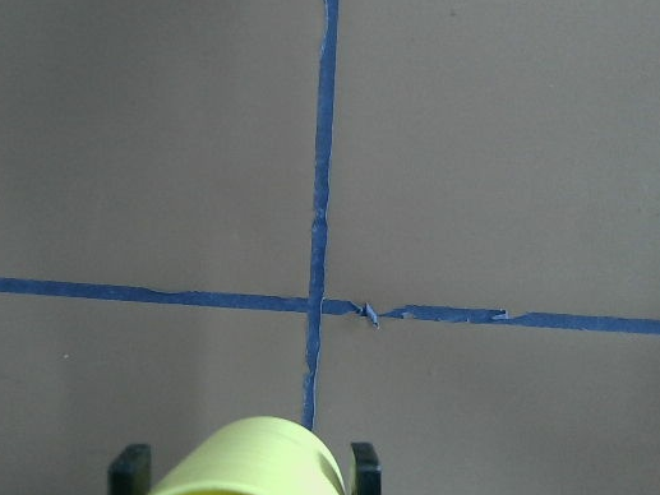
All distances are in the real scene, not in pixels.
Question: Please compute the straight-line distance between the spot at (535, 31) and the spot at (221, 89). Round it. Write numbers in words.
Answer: nineteen centimetres

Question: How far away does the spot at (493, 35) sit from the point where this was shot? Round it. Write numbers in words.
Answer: thirty-six centimetres

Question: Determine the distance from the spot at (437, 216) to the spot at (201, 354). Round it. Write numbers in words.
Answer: eighteen centimetres

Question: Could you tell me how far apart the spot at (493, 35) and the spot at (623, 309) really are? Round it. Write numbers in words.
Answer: nineteen centimetres

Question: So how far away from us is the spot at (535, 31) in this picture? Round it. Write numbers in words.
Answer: thirty-six centimetres

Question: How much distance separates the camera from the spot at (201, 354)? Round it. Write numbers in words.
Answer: thirty-nine centimetres

